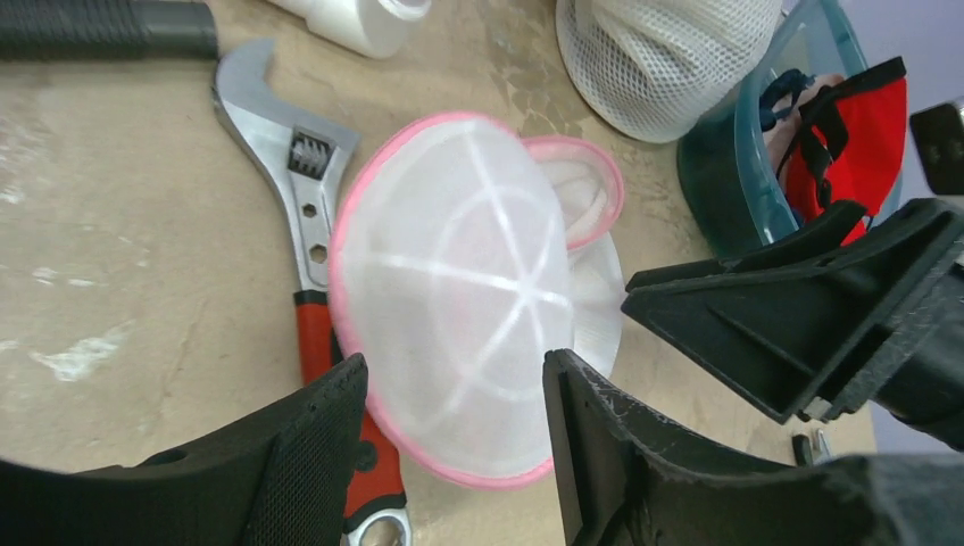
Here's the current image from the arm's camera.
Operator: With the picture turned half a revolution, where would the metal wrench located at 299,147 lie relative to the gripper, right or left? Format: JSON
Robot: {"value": "right"}
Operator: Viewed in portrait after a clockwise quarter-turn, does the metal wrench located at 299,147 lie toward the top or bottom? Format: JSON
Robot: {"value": "top"}
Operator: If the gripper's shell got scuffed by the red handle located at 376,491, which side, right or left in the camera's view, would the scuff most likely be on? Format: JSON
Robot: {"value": "left"}
